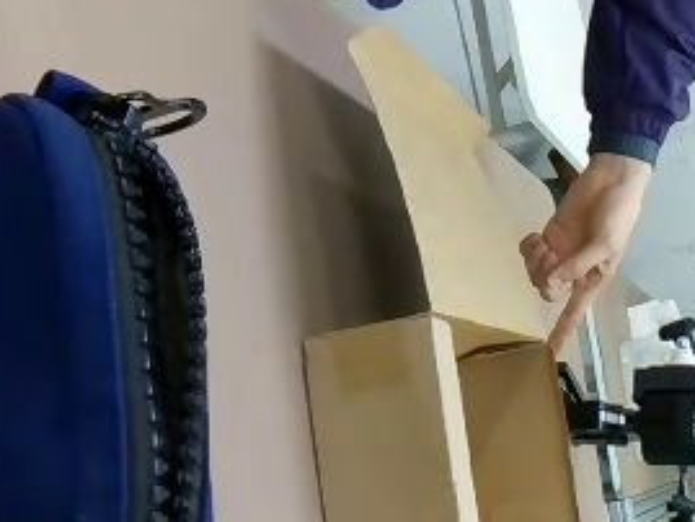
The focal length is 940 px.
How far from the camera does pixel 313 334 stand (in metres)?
0.577

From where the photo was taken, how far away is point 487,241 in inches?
26.07

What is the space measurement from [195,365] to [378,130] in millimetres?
482

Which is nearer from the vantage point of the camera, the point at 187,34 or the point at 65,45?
the point at 65,45

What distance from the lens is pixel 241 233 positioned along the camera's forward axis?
1.740 ft

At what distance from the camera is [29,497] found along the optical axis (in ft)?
0.855

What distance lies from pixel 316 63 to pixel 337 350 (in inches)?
9.09

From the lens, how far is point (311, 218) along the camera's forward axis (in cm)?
60.9

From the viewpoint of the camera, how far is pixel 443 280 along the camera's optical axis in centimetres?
54.4

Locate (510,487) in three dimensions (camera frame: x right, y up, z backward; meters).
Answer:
(0.128, -0.180, -0.723)

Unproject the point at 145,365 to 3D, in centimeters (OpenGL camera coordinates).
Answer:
(-6.1, -3.1, -27.7)

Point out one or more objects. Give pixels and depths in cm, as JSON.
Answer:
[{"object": "box", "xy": [437, 471], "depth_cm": 50.6}]

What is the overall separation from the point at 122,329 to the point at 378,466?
0.284 meters

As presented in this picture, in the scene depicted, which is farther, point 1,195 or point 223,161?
point 223,161

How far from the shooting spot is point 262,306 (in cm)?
53.4

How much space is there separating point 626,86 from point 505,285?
0.881 ft

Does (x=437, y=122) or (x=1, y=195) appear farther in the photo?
(x=437, y=122)

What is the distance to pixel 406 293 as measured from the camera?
72.3cm
